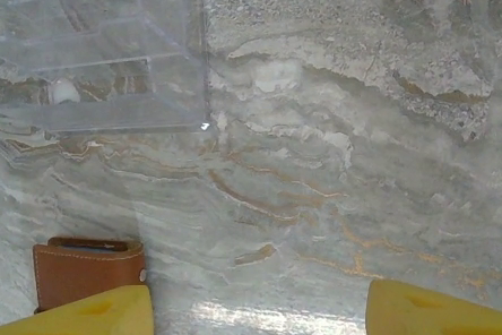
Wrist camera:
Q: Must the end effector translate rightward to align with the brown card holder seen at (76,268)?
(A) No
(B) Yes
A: A
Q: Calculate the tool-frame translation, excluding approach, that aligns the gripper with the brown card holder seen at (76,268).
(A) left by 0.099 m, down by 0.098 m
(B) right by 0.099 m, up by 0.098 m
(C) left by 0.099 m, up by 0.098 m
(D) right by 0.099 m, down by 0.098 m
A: A
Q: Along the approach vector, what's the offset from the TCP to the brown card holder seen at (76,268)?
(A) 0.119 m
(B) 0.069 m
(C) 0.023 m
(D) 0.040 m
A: A
